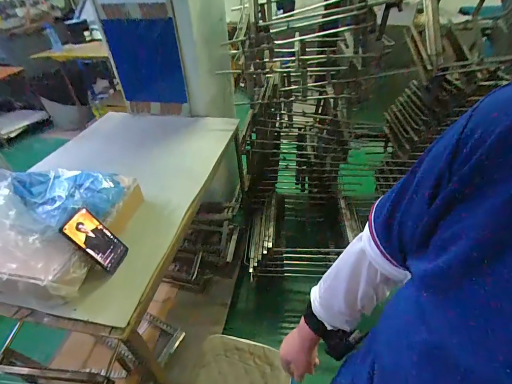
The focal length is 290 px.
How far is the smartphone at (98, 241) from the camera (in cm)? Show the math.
Opposite edges: (70, 217), (121, 263)
True size across the line of sight ≈ 15.9 cm
Size in pixels = √((121 − 70)² + (263 − 217)²) = 69 px
Distance = focal length × true size ÷ size in pixels = 290 × 15.9 ÷ 69 = 66.8 cm
